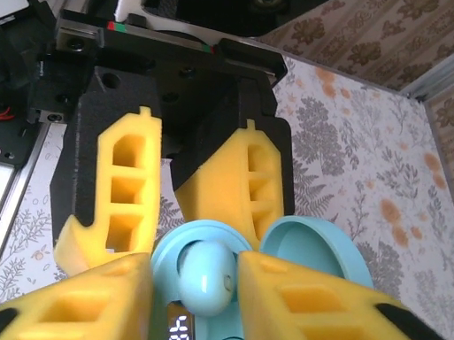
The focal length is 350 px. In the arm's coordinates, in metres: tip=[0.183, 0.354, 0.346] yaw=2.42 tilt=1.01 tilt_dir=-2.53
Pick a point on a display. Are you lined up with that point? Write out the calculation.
Display: at (180, 318)
Where the gripper would land if it went straight down: (193, 269)
Gap right in the picture ≈ -0.001 m
Gap up in the picture ≈ -0.011 m
Picture right, in the arm's axes = (cos(yaw), sin(yaw)) = (cos(2.42), sin(2.42)) = (-0.751, 0.661)
Picture up, in the arm's axes = (-sin(yaw), cos(yaw)) = (-0.661, -0.751)
Move = gap right × picture right + gap up × picture up = -0.001 × (-0.751, 0.661) + (-0.011) × (-0.661, -0.751) = (0.008, 0.008) m
Goal = tip + move = (0.183, 0.354) + (0.008, 0.008) = (0.191, 0.362) m
Length of the move = √(0.008² + 0.008²) = 0.011 m
Lined up (within 0.02 m)? 0.011 < 0.02, so yes
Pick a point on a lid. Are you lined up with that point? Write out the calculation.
Lid: at (311, 243)
Where the gripper would land if it went straight down: (193, 269)
Gap right in the picture ≈ 0.037 m
Gap up in the picture ≈ 0.008 m
Picture right, in the arm's axes = (cos(yaw), sin(yaw)) = (cos(2.42), sin(2.42)) = (-0.751, 0.661)
Picture up, in the arm's axes = (-sin(yaw), cos(yaw)) = (-0.661, -0.751)
Move = gap right × picture right + gap up × picture up = 0.037 × (-0.751, 0.661) + 0.008 × (-0.661, -0.751) = (-0.033, 0.018) m
Goal = tip + move = (0.183, 0.354) + (-0.033, 0.018) = (0.150, 0.372) m
Length of the move = √((-0.033)² + 0.018²) = 0.038 m
Lined up (within 0.02 m)? 0.038 ≥ 0.02, so no
